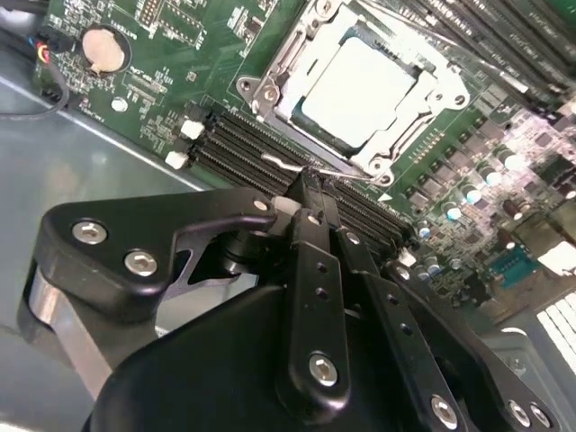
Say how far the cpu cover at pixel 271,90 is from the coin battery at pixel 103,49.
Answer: Approx. 8 centimetres.
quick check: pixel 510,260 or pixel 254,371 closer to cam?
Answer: Pixel 254,371.
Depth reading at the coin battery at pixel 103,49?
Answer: Approx. 17 centimetres.
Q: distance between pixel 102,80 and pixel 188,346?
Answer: Approx. 17 centimetres.
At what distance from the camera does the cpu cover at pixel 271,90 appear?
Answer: Approx. 18 centimetres.
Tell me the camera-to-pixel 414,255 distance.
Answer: Approx. 22 centimetres.
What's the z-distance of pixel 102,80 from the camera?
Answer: Approx. 18 centimetres.
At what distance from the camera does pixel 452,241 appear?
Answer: Approx. 23 centimetres.
